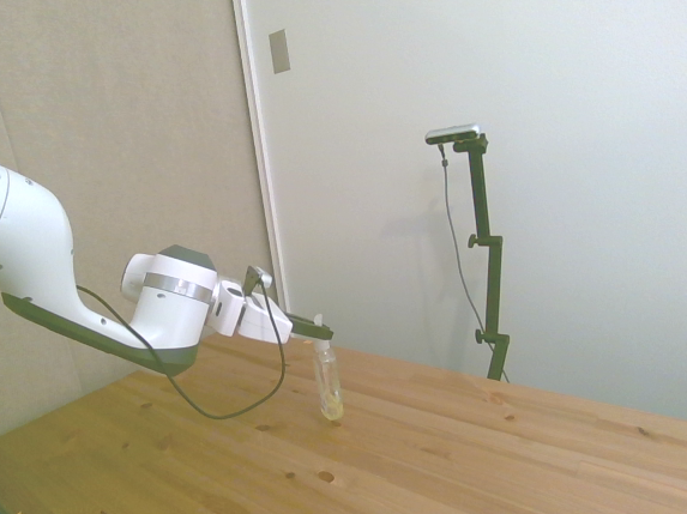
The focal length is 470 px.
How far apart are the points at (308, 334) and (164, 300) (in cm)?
27.4
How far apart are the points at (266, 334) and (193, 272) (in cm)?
14.7
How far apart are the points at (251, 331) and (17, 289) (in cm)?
31.3
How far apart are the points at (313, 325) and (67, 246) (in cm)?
42.1
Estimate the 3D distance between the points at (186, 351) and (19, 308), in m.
0.208
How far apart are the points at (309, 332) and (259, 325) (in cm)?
13.3
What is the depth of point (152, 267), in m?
0.647
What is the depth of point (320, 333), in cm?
81.6
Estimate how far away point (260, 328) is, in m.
0.702
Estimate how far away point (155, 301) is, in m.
0.627
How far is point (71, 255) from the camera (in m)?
0.516
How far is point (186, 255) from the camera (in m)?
0.644
